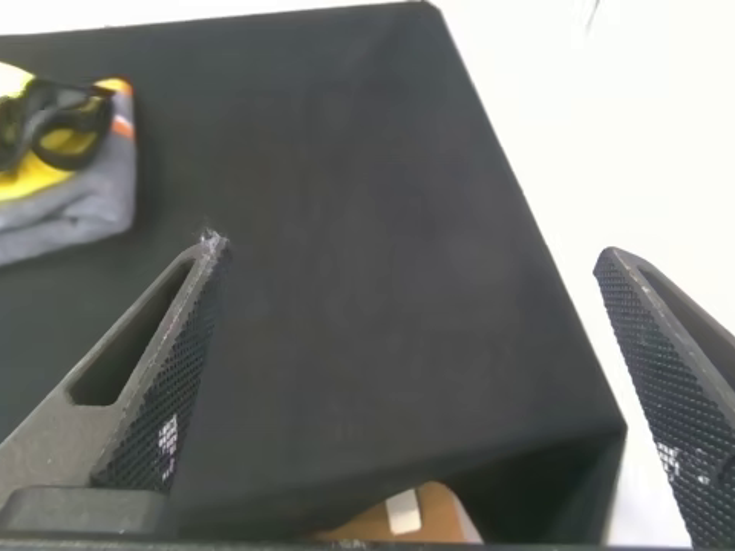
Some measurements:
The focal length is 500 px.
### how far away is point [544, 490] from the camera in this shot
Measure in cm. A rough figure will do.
Somewhere near 43 cm.

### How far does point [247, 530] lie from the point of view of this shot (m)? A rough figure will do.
Estimated at 0.35 m.

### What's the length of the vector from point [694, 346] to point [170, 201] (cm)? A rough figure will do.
It's about 48 cm.

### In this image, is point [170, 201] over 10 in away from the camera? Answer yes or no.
Yes.

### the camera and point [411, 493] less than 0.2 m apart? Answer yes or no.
No.

